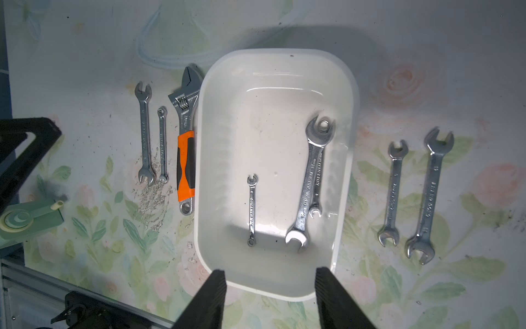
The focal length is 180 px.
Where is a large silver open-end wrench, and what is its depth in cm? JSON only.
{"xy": [318, 136], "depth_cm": 24.3}
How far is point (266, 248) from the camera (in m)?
0.273
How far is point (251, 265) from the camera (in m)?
0.248
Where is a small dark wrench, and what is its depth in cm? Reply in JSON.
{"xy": [146, 175], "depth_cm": 31.3}
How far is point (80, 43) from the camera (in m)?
0.318
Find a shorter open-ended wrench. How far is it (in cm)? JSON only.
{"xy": [253, 179], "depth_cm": 26.7}
